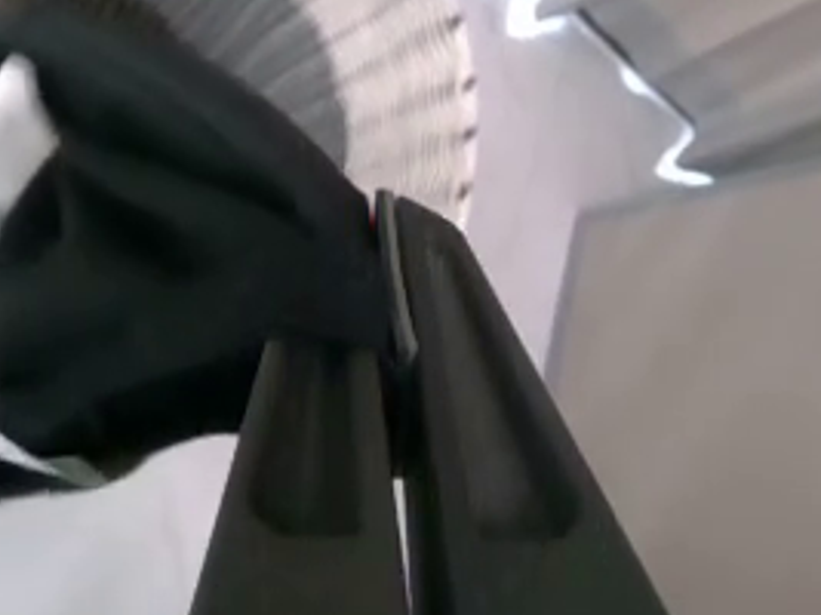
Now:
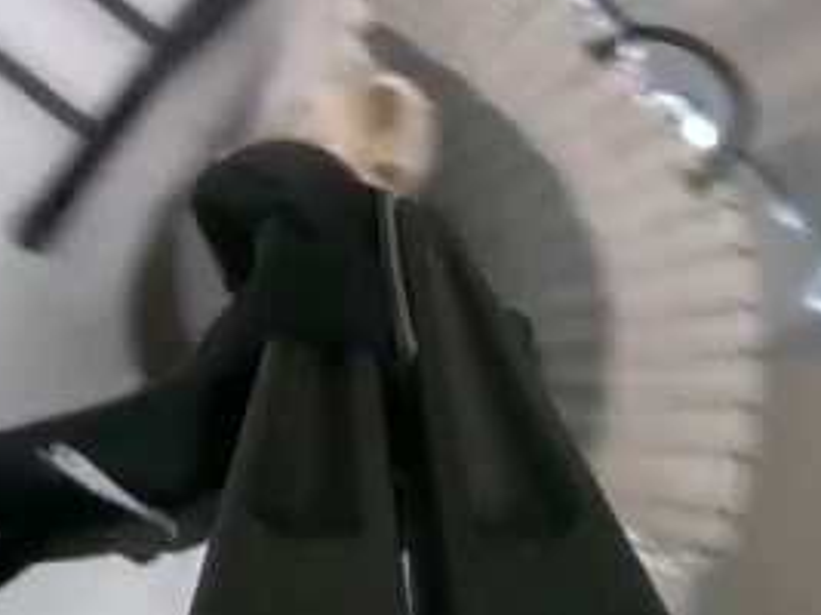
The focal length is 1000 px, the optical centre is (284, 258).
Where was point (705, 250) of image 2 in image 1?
[422, 29]
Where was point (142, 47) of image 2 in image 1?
out of view
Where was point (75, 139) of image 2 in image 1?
out of view
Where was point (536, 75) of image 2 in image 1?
out of view
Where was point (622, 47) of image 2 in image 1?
out of view
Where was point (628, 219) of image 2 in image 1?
[351, 9]
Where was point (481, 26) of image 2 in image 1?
out of view
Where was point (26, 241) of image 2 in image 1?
out of view
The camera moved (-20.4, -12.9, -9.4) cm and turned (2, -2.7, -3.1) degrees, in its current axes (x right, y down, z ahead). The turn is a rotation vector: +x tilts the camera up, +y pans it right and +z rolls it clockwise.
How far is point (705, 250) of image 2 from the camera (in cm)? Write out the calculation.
Same point in image 1: (422, 29)
Lens distortion: small
With the camera's turn undone = (422, 29) rotated by (-2, 2.7, 3.1) degrees = (480, 73)
Shift in x = 480 - 705 = -225 px
Pixels from centre = 480 - 284 = 196 px
Depth = (focal length · move right - pixels from centre · move ahead) / shift = (1000 · (-20.4) - 196 · (-9.4)) / (-225) = (-20400 - (-1842.4)) / (-225) = -18557.6 / (-225) = 82.5 cm
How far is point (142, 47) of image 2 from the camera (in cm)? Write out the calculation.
Same point in image 1: out of view, so can't triangulate
Estimated depth ≈ 109.7 cm
